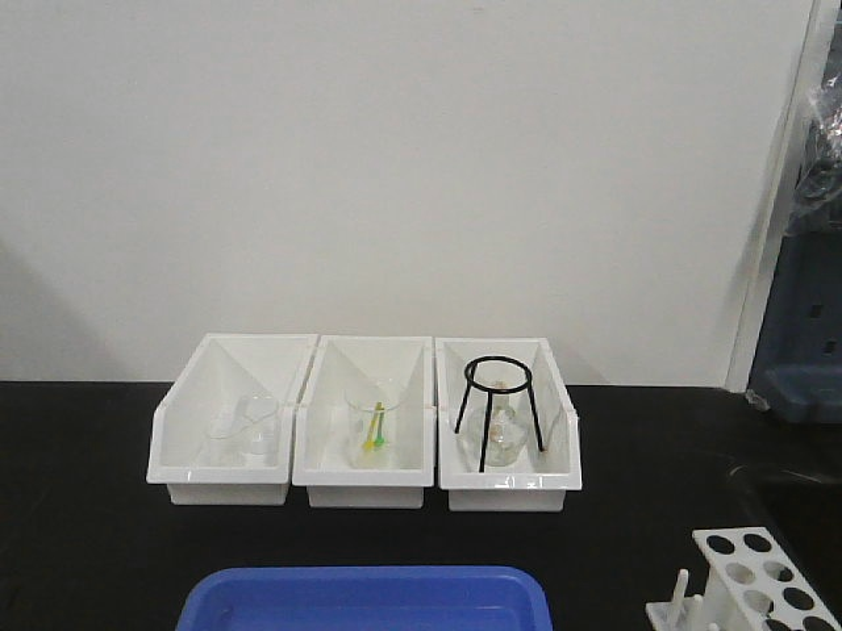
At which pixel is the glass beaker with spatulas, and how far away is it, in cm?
(374, 430), 81.6 cm
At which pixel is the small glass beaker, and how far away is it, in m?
(232, 426), 0.877 m
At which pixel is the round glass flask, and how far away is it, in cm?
(508, 413), 81.4 cm
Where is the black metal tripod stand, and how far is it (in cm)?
(508, 358), 88.3 cm
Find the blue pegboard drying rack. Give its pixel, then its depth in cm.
(796, 376), 92.2 cm
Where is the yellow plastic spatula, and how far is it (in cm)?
(370, 442), 82.2 cm
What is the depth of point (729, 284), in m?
0.922
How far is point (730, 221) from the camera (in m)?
0.883
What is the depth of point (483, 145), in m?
0.843
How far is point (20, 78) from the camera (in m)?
0.811
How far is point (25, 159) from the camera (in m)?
0.856
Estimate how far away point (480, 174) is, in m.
0.860
